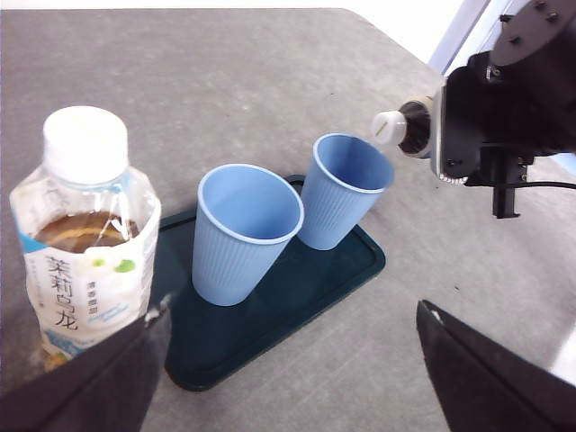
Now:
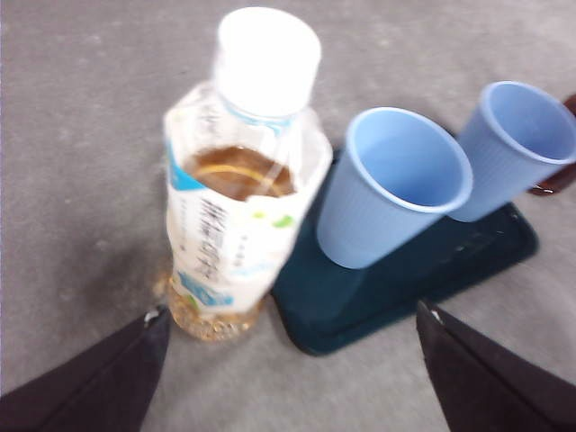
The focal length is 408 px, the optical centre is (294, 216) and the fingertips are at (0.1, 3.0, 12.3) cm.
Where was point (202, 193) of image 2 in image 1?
[46, 252]
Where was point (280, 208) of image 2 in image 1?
[117, 254]
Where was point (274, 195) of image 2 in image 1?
[110, 245]
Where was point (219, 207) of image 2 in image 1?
[61, 261]
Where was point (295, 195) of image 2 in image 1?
[130, 242]
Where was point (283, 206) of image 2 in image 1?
[119, 252]
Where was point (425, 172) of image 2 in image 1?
[273, 212]
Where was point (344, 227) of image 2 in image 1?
[211, 270]
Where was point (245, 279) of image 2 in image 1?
[105, 324]
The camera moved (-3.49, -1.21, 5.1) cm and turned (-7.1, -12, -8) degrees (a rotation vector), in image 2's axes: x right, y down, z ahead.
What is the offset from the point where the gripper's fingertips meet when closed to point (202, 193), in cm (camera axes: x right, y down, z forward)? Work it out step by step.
Match in image 1: (46, 252)
Lens distortion: small
With the camera's turn undone = (46, 252) rotated by (7.1, 12, 8) degrees = (152, 174)
Shift in x = 152 − 202 = -50 px
Pixels from centre = 152 − 294 = -142 px
Depth = (focal length × move right − pixels from centre × move ahead) / shift = (408 × (-3.49) − (-142) × 5.1) / (-50) = (-1423.92 − (-724.2)) / (-50) = -699.72 / (-50) = 14.0 cm
Right of the camera = (x − centre x) × depth / focal length = (202 − 294) × 14.0 / 408 = -3.2 cm
Down from the camera = (y − centre y) × depth / focal length = (193 − 216) × 14.0 / 408 = -0.8 cm
Offset = (right, down, depth) − fingertips = (-3.2, -0.8, 14.0) − (0.1, 3.0, 12.3) = (-3.3, -3.8, 1.7) cm
Would closing now pinch that exact spot? no
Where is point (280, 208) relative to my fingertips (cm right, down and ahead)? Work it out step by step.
Match in image 1: (117, 254)
Lens distortion: small
With the camera's turn undone = (117, 254) rotated by (7.1, 12, 8) degrees = (211, 185)
Shift in x = 211 − 280 = -69 px
Pixels from centre = 211 − 294 = -83 px
Depth = (focal length × move right − pixels from centre × move ahead) / shift = (408 × (-3.49) − (-83) × 5.1) / (-69) = (-1423.92 − (-423.3)) / (-69) = -1000.62 / (-69) = 14.5 cm
Right of the camera = (x − centre x) × depth / focal length = (280 − 294) × 14.5 / 408 = -0.5 cm
Down from the camera = (y − centre y) × depth / focal length = (208 − 216) × 14.5 / 408 = -0.3 cm
Offset = (right, down, depth) − fingertips = (-0.5, -0.3, 14.5) − (0.1, 3.0, 12.3) = (-0.6, -3.3, 2.2) cm
Would closing now pinch that exact spot? no
